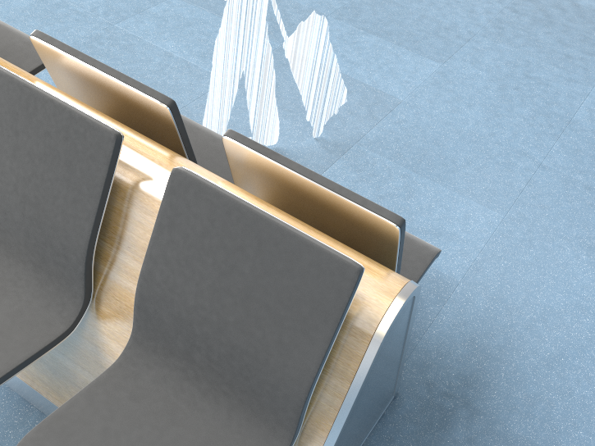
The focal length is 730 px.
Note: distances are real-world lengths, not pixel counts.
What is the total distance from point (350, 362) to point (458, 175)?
6.06 ft

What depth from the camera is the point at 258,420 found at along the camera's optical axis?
1705 millimetres

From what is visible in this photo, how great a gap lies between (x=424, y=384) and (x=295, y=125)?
1.45 metres

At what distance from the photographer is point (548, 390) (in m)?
2.44

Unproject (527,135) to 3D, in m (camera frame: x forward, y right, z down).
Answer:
(3.59, 1.13, -0.43)

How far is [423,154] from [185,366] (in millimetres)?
1907

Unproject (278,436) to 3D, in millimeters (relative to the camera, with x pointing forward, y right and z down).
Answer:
(1687, -44, 496)

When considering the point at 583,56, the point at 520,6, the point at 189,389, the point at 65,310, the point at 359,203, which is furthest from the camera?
the point at 520,6

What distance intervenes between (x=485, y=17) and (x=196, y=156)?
2750 millimetres

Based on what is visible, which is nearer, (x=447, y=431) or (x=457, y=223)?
(x=447, y=431)

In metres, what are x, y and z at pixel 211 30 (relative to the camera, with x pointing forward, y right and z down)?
(3.91, -0.46, -1.03)

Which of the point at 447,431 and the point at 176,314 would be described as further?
the point at 447,431

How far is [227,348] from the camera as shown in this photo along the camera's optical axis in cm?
165

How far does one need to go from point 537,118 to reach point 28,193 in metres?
2.72

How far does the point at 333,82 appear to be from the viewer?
124 inches

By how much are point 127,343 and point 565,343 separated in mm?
1597

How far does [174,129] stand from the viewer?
188 centimetres

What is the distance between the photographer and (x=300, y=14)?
165 inches

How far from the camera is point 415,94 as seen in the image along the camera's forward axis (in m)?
3.72

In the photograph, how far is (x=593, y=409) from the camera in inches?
95.1

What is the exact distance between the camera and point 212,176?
1.79m

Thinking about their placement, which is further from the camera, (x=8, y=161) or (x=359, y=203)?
(x=8, y=161)

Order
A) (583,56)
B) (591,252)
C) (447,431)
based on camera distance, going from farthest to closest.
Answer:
1. (583,56)
2. (591,252)
3. (447,431)
